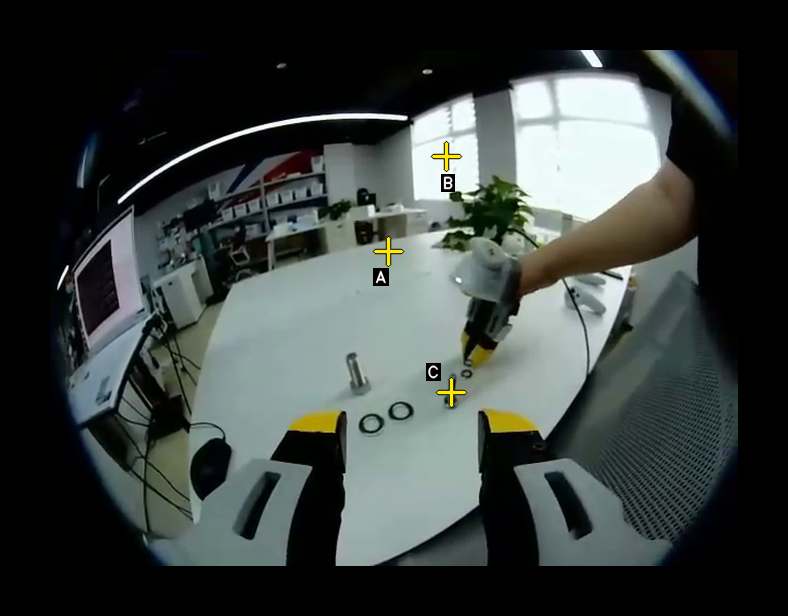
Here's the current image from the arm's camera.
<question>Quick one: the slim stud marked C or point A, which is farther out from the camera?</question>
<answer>point A</answer>
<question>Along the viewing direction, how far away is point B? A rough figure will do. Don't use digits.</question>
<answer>one hundred nineteen inches</answer>
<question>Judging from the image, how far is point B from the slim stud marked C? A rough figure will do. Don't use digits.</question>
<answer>one hundred fifty-one inches</answer>
